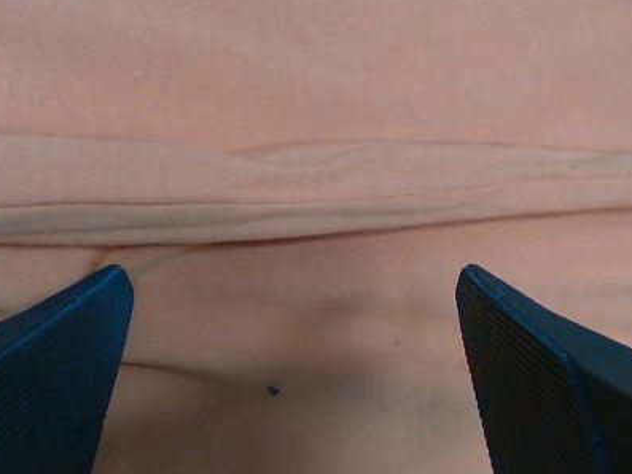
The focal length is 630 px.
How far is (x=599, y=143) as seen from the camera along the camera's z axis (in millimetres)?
221

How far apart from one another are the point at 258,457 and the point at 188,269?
2.03 inches

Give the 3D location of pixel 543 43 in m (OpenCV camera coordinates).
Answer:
(0.081, -0.069, 0.217)

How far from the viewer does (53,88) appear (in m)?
0.15

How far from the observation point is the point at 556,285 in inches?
8.10

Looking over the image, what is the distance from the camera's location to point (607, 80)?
0.23 meters

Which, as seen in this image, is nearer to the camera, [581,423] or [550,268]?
[581,423]

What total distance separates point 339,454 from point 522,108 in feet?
0.41

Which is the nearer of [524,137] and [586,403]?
[586,403]

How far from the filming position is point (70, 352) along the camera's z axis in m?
0.12

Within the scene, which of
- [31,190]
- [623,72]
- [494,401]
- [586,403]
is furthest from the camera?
[623,72]

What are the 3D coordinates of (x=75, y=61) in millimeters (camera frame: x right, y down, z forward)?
(-61, -45, 157)

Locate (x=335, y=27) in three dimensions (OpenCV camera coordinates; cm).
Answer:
(0.6, -6.4, 18.6)

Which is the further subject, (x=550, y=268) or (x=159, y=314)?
(x=550, y=268)

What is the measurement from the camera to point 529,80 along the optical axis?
0.696 feet

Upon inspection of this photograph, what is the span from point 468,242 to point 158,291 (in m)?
0.10

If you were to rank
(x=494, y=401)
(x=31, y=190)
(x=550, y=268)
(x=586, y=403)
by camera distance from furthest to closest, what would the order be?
(x=550, y=268) > (x=31, y=190) > (x=494, y=401) > (x=586, y=403)

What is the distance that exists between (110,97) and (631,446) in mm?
138

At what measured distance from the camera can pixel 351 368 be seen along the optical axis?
0.576 ft

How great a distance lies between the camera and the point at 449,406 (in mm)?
186

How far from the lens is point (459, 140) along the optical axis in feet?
0.65

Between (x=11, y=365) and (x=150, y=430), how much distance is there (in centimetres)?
6.6

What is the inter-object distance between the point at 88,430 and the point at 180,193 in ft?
0.21
